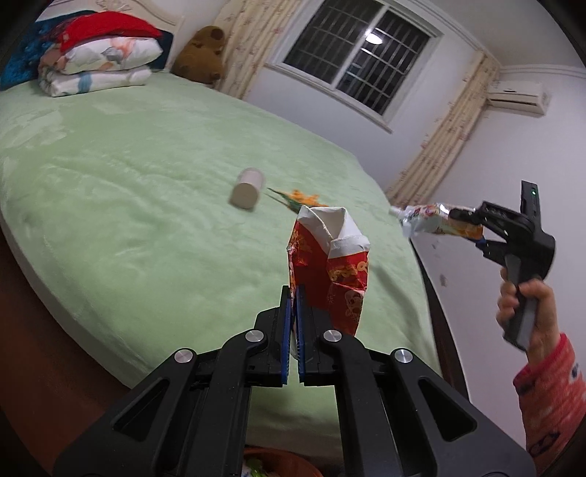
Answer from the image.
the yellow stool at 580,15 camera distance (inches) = not in the image
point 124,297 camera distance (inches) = 6.3
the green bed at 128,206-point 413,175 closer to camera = green bed at 128,206
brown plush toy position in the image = 198,55
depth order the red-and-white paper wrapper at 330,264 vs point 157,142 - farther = point 157,142
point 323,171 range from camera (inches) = 31.3
